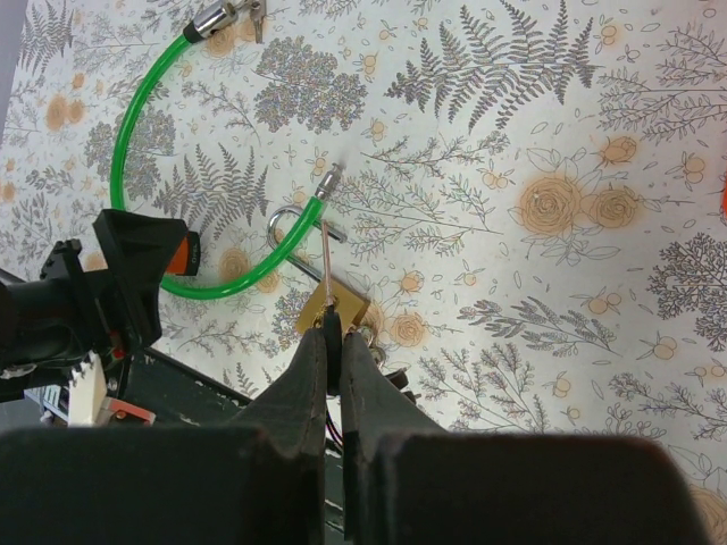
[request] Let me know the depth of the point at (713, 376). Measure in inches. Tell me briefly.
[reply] 12.4 in from the camera.
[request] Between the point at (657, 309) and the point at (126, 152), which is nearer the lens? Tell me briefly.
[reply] The point at (657, 309) is closer.
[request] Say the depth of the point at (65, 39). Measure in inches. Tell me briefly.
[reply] Somewhere near 24.2 in.
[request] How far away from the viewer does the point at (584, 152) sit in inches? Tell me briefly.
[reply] Estimated at 13.8 in.
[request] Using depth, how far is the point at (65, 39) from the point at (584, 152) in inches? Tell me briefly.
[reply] approx 25.2 in
